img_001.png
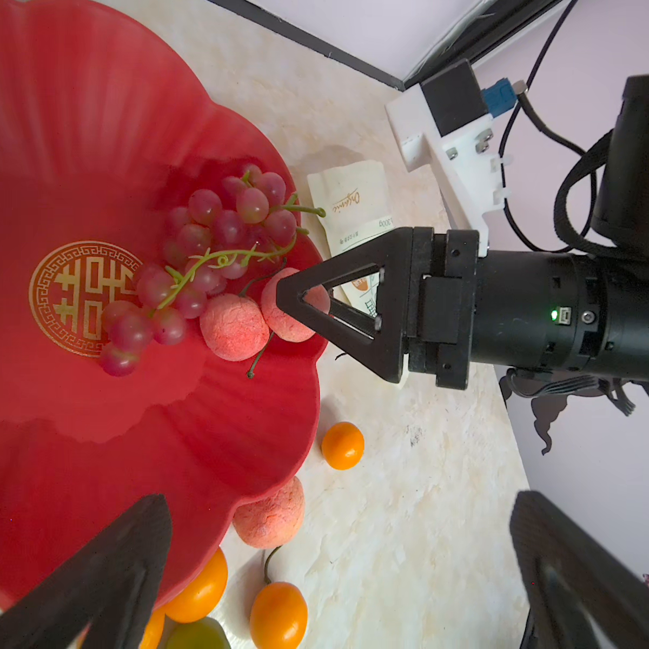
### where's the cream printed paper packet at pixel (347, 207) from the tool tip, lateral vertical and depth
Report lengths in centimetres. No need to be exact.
1 cm to the right, 1 cm up and 29 cm forward in the hand's frame.

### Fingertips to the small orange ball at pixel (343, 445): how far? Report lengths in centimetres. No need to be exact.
18 cm away.

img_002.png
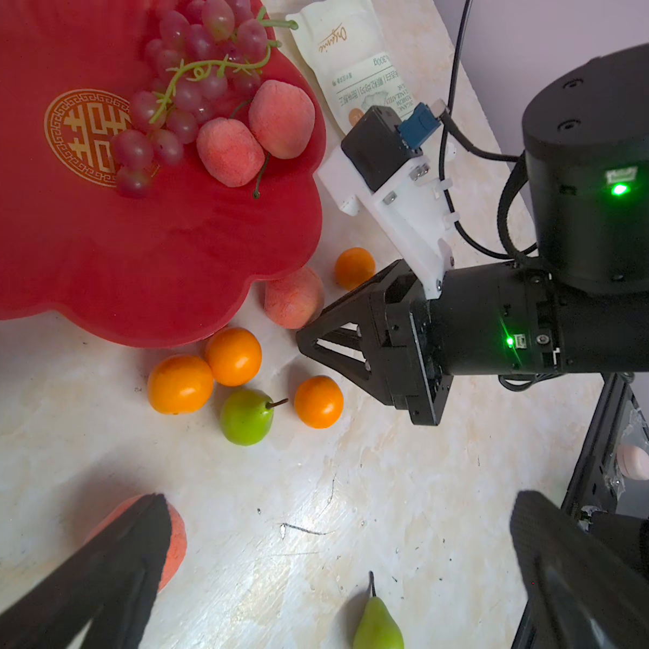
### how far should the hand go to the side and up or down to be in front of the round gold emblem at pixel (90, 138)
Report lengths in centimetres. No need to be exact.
Roughly 14 cm to the left and 8 cm up.

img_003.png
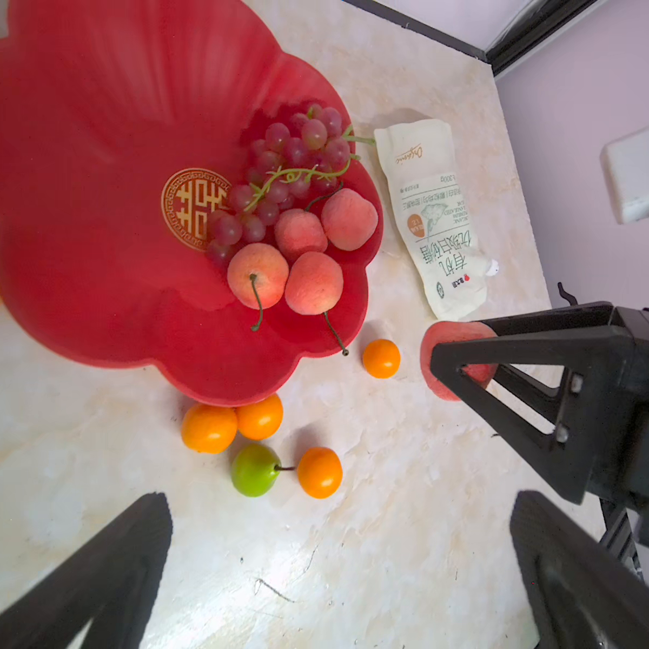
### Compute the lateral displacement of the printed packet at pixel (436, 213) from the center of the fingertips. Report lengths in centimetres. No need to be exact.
Looks like 12 cm to the right.

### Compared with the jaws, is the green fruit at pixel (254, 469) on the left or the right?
Left, I think.

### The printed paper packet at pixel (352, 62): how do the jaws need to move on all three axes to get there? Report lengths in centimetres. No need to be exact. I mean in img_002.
2 cm to the right, 13 cm up and 35 cm forward, gripper frame.

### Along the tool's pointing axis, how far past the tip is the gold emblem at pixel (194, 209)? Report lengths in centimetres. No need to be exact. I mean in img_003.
About 20 cm, forward only.

